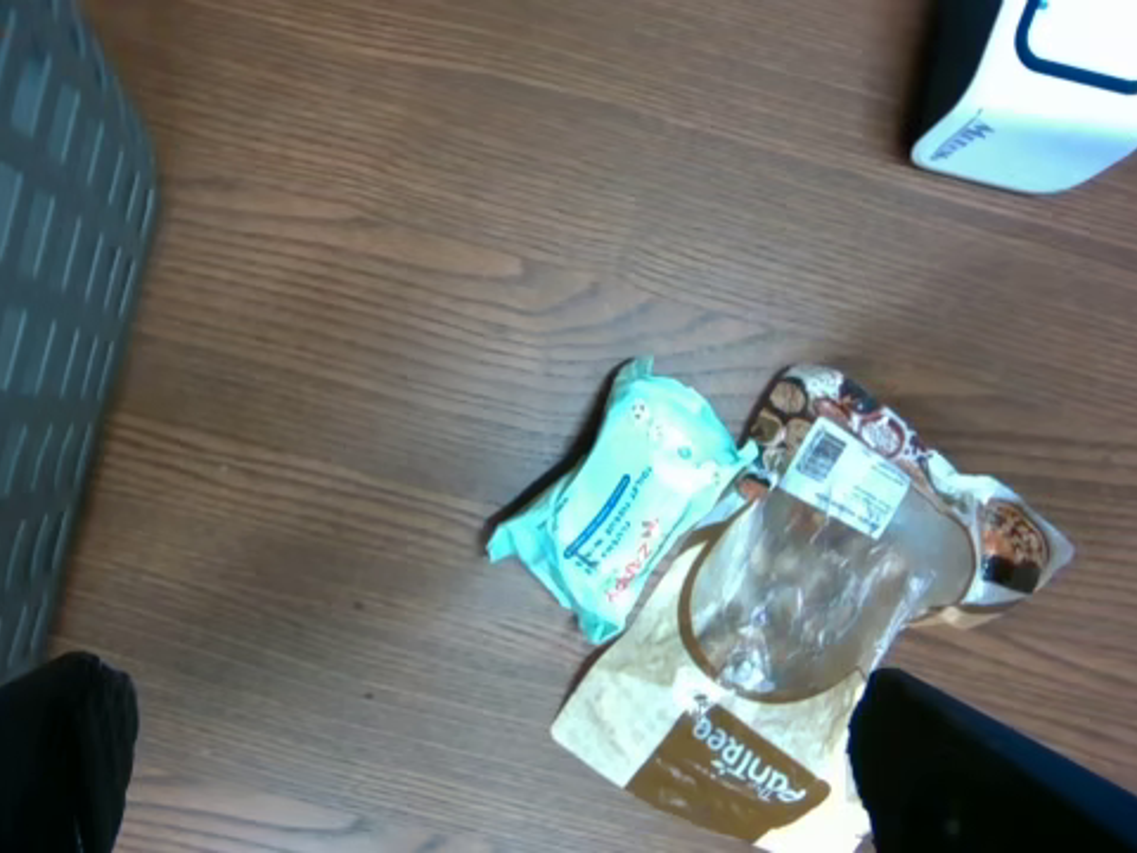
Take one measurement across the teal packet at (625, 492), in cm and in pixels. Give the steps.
Real span ≈ 11.6 cm
Endpoints: (551, 589), (701, 396)
Apparent span = √((701 - 551)² + (589 - 396)²) = 244 px
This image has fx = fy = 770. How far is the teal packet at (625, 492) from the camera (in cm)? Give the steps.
Depth = focal length × real span / apparent span = 770 × 11.6 / 244 = 36.6 cm
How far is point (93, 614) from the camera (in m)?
0.370
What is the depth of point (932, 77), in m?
0.395
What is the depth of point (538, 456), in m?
0.385
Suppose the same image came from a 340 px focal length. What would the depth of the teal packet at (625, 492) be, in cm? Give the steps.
Depth = focal length × real span / apparent span = 340 × 11.6 / 244 = 16.2 cm
